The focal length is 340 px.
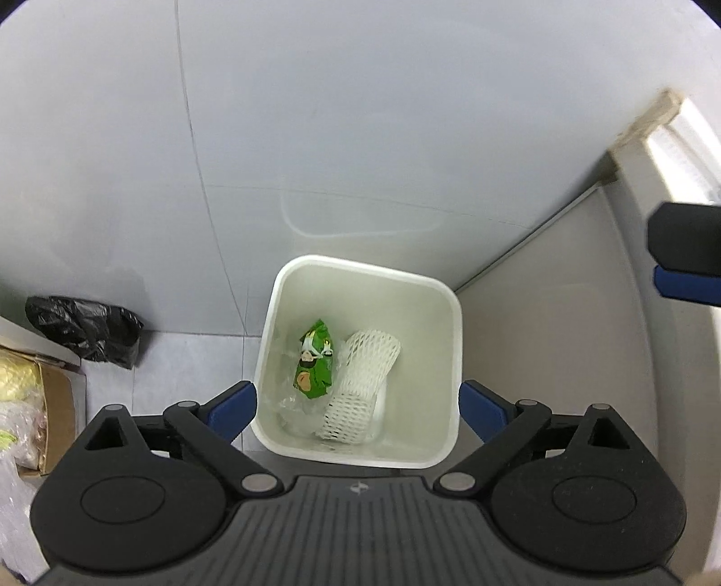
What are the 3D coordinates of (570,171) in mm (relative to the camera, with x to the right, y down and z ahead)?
(173, -112, 215)

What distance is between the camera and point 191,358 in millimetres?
630

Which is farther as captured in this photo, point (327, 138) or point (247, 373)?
point (247, 373)

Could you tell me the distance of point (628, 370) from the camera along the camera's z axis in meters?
0.190

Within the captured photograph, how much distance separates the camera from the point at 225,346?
2.146 feet

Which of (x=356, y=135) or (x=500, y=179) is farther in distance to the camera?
(x=500, y=179)

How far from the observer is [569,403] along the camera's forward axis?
0.836 feet

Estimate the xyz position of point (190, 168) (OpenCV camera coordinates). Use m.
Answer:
(-0.123, -0.101, 0.204)

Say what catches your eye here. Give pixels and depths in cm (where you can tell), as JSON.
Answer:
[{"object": "cardboard box", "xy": [50, 397]}, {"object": "crumpled black bag", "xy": [88, 329], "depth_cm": 45.8}, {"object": "white square bin", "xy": [446, 311], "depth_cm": 34.6}, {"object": "green snack wrapper", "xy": [316, 365], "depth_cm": 40.5}, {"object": "white foam fruit net", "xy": [361, 383]}]

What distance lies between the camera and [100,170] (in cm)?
18.0

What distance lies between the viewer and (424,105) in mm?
169

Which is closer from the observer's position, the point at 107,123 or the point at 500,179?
the point at 107,123

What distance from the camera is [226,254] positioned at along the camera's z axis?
333mm

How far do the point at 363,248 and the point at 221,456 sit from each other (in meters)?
0.291

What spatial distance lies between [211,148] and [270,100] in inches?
2.29

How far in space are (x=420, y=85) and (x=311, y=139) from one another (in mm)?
78

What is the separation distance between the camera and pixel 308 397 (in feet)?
1.315

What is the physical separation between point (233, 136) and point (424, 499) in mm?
216
